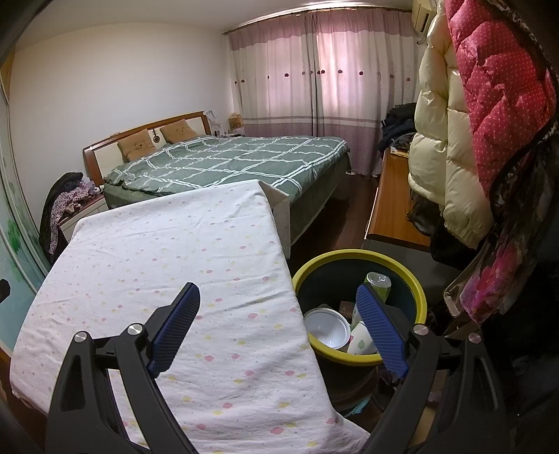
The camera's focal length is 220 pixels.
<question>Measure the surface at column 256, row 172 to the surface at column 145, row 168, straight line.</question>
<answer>Best guess: 1.33 meters.</answer>
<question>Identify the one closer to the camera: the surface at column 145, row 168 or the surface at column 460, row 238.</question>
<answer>I'd say the surface at column 460, row 238.</answer>
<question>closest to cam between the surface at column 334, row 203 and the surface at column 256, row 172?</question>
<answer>The surface at column 256, row 172 is closer.</answer>
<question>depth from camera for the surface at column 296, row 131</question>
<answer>It's about 2.88 meters away.</answer>
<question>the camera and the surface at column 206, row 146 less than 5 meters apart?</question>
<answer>yes</answer>
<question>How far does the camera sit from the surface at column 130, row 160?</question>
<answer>The surface at column 130, row 160 sits about 1.86 meters away.</answer>
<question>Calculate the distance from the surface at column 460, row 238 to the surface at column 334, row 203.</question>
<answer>Around 1.94 meters.</answer>
